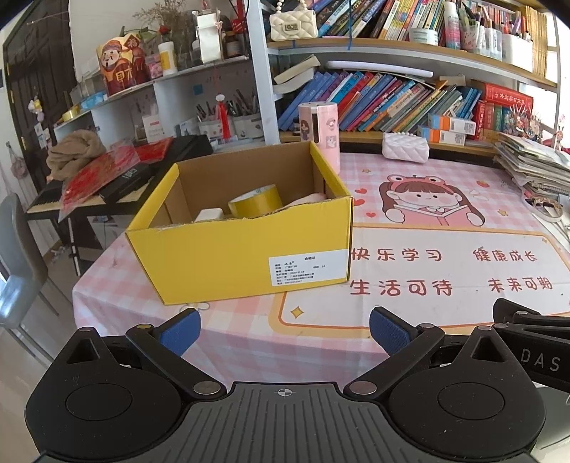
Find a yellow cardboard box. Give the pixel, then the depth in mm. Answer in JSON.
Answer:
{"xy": [242, 256], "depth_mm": 276}

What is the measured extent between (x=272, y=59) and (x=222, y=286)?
2.323ft

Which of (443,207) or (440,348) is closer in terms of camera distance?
(440,348)

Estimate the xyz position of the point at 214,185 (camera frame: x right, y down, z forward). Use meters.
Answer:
(-0.123, -0.105, 0.440)

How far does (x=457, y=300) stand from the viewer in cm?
27.0

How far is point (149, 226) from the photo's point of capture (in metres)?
0.294

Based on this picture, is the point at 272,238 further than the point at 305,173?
No

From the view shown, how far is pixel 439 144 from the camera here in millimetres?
628

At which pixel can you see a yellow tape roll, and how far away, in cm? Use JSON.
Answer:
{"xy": [255, 204], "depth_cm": 38.0}

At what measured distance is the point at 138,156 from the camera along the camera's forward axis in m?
0.715

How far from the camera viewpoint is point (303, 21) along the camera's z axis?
49.8 cm

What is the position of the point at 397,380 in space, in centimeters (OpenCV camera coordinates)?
(3.0, 3.7, 6.1)

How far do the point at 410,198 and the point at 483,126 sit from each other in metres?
0.525

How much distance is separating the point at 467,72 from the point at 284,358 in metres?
1.058

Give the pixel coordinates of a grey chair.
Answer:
[18, 264]

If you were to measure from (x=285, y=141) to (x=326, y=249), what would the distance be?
553 mm

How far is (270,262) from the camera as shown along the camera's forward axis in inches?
11.23

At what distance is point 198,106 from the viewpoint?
2.864 ft

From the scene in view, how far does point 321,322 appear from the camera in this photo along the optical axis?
0.907ft
